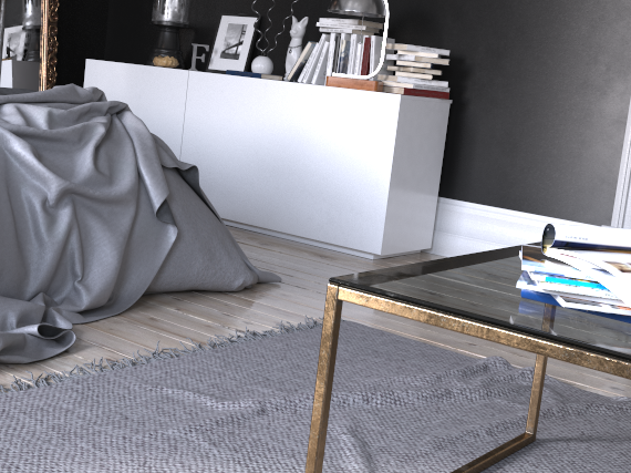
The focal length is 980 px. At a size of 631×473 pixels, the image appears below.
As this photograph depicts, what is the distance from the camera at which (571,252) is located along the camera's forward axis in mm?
1732

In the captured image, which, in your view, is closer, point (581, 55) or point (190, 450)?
point (190, 450)

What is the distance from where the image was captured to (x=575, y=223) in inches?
207

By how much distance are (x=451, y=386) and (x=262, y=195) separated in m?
2.63

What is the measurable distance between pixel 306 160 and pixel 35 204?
7.44 ft

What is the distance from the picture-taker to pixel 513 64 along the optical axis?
538 cm

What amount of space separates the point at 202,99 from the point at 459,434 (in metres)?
3.54

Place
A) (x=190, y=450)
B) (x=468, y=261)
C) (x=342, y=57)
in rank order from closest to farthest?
(x=468, y=261), (x=190, y=450), (x=342, y=57)

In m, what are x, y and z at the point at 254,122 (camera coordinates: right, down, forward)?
(-0.35, -0.65, 5.59)

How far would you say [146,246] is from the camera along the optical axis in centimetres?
373

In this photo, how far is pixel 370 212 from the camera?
519 centimetres

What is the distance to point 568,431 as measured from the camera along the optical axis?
2878 millimetres

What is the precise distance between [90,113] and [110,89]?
2454 millimetres

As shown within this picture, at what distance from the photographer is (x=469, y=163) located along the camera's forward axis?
18.3 feet

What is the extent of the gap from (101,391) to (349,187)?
2.77 metres

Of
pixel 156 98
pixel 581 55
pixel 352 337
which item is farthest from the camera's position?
pixel 156 98

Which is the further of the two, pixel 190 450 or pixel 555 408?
pixel 555 408

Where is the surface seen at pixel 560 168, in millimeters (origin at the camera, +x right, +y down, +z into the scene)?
(1289, -360, 5274)

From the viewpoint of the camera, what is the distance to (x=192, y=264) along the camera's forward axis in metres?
3.89

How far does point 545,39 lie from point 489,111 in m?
0.49

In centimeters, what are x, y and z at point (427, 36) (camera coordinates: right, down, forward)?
(64, -115, 566)

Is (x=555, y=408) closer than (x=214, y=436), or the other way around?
(x=214, y=436)

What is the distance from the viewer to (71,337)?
3057 millimetres
